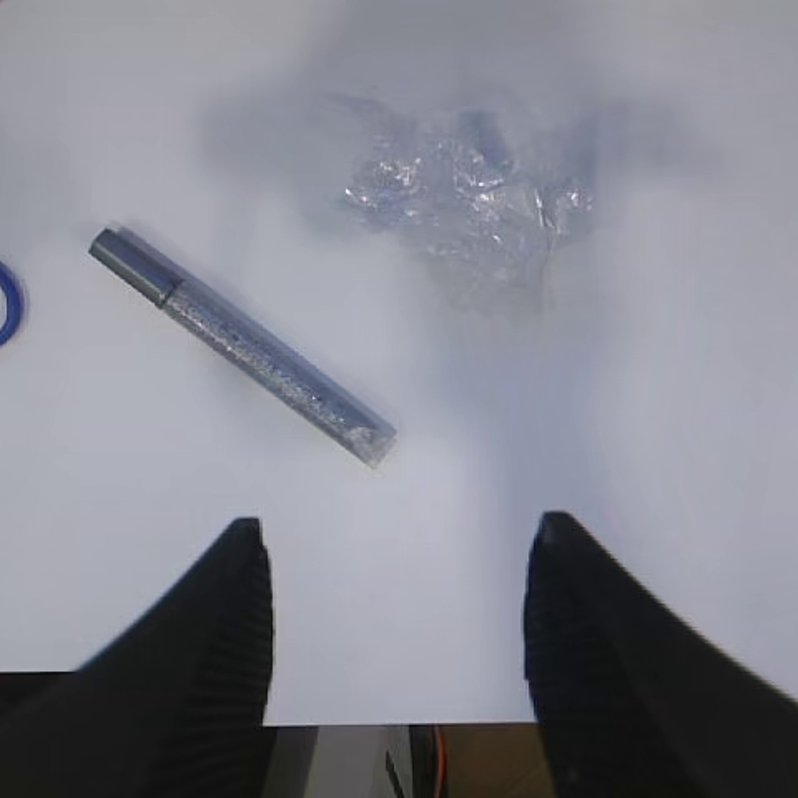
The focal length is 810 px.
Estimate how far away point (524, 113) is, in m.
0.293
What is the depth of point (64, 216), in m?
0.303
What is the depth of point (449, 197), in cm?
29.8
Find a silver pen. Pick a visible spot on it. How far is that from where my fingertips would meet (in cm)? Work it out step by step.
Where the fingertips would meet: at (393, 539), depth ≈ 12.1 cm
Silver pen: at (190, 303), depth ≈ 29.6 cm
Forward = object depth − fingertip depth = 29.6 − 12.1 = 17.5 cm
Right of the fingertips ≈ -7.5 cm
Down from the fingertips ≈ -4.9 cm
Distance = √(forward² + right² + down²) = √(17.5² + (-7.5)² + (-4.9)²) = 19.7 cm
